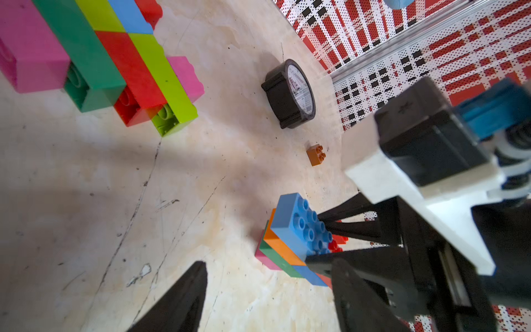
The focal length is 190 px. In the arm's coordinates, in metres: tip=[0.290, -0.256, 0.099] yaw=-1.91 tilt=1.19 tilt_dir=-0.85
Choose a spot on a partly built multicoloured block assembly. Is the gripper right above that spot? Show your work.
Partly built multicoloured block assembly: pixel (83, 46)
Where the gripper would land: (179, 268)
Error right in the picture: about -0.098 m
Error up in the picture: about 0.104 m
Picture right, in the arm's axes = (cos(yaw), sin(yaw)) = (cos(-1.91), sin(-1.91)) = (-0.333, -0.943)
Picture up, in the arm's axes = (-sin(yaw), cos(yaw)) = (0.943, -0.333)
Move = error right * picture right + error up * picture up = -0.098 * (-0.333, -0.943) + 0.104 * (0.943, -0.333) = (0.131, 0.058) m
Target = tip + move = (0.290, -0.256) + (0.131, 0.058) = (0.421, -0.198) m
Length of the move = sqrt(0.131^2 + 0.058^2) = 0.143 m
Lined up (within 0.02 m)? 0.143 >= 0.02, so no
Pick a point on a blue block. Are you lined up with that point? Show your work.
Blue block: pixel (142, 28)
Where the gripper would land: (179, 268)
Error right in the picture: about -0.081 m
Error up in the picture: about 0.144 m
Picture right, in the arm's axes = (cos(yaw), sin(yaw)) = (cos(-1.91), sin(-1.91)) = (-0.333, -0.943)
Picture up, in the arm's axes = (-sin(yaw), cos(yaw)) = (0.943, -0.333)
Move = error right * picture right + error up * picture up = -0.081 * (-0.333, -0.943) + 0.144 * (0.943, -0.333) = (0.163, 0.028) m
Target = tip + move = (0.290, -0.256) + (0.163, 0.028) = (0.453, -0.228) m
Length of the move = sqrt(0.163^2 + 0.028^2) = 0.165 m
Lined up (within 0.02 m)? 0.165 >= 0.02, so no
